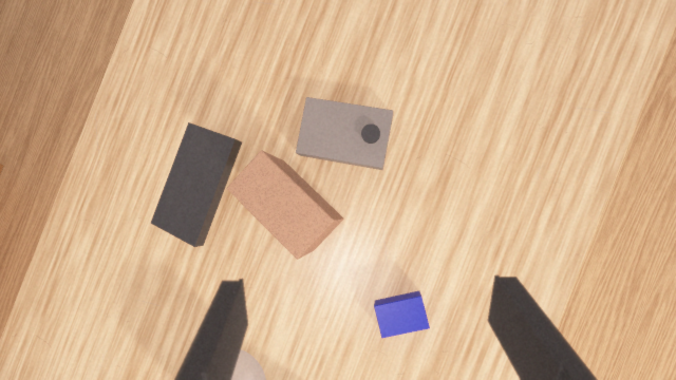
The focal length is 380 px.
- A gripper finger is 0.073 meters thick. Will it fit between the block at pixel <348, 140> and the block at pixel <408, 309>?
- Yep.
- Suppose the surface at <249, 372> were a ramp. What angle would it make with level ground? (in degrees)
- 88°.
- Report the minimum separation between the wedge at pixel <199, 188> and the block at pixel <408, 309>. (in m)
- 0.185 meters.
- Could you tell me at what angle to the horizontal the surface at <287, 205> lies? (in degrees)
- 0°.
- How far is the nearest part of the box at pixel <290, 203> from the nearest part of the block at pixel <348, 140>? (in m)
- 0.015 meters.
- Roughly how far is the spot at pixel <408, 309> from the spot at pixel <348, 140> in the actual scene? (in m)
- 0.165 meters.
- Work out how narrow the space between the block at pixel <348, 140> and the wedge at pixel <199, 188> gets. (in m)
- 0.064 meters.
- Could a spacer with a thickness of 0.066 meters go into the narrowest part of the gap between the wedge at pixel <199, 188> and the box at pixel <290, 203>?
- Nope.
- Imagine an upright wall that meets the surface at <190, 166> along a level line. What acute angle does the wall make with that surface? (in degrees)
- 74°.
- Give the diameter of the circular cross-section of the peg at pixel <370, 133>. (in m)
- 0.018 meters.
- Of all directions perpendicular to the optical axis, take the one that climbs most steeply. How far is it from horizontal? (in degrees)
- 8°.
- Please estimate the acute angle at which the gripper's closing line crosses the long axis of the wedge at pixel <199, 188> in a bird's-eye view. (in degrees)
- 68°.
